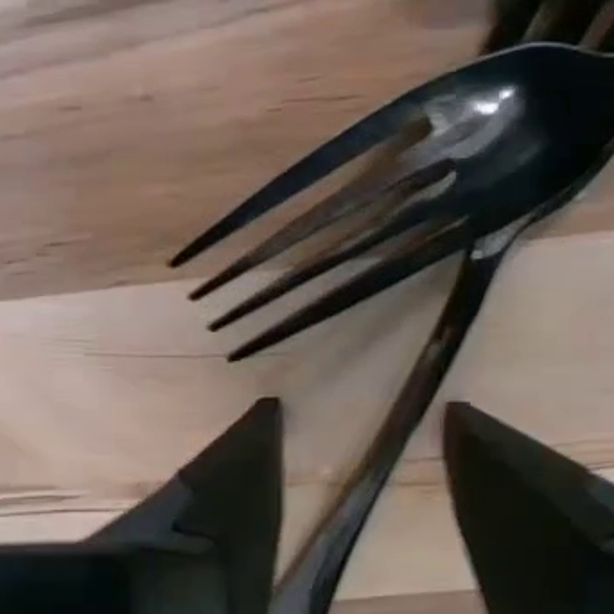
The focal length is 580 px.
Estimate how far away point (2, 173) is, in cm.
7.9
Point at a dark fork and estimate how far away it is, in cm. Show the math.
Location: (530, 110)
Opposite edges: (475, 61), (547, 210)
Span in the image = √((547 - 475)² + (210 - 61)²) = 165 px
Real span ≈ 2.2 cm
Distance from the camera = focal length × real span / span in the image = 580 × 2.2 / 165 = 7.7 cm
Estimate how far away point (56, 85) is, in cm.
7.0
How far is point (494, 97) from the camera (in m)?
0.072
